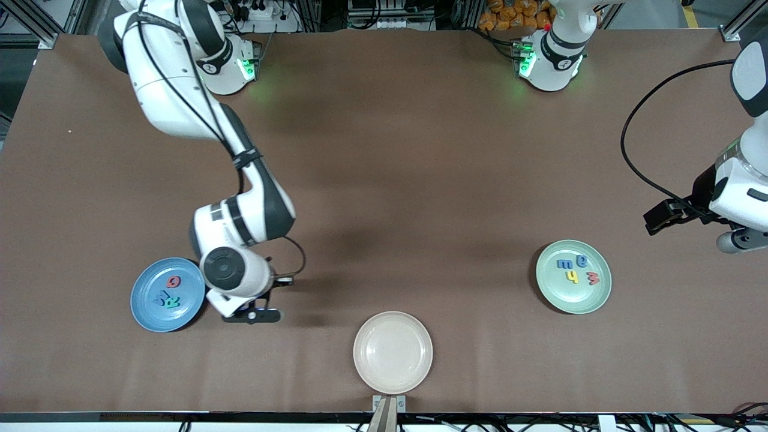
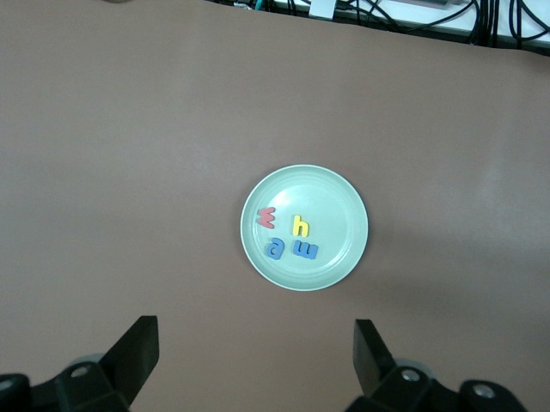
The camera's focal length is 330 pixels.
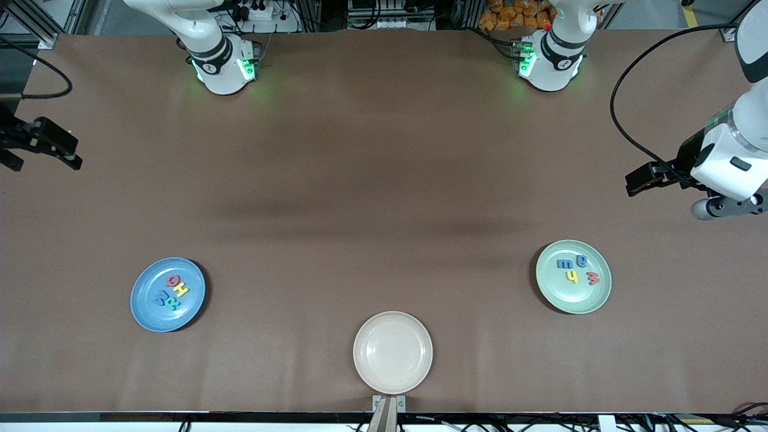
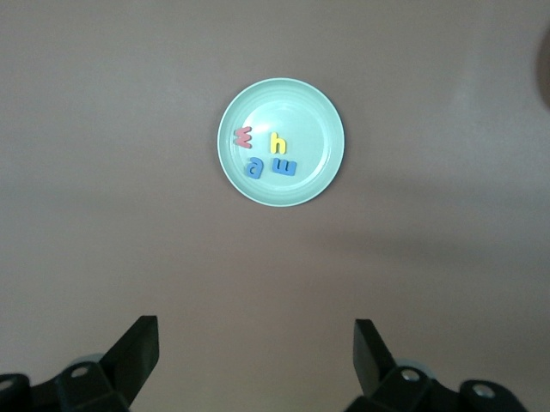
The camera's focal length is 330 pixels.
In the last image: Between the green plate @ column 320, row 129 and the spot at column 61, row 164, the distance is 45.0 cm.
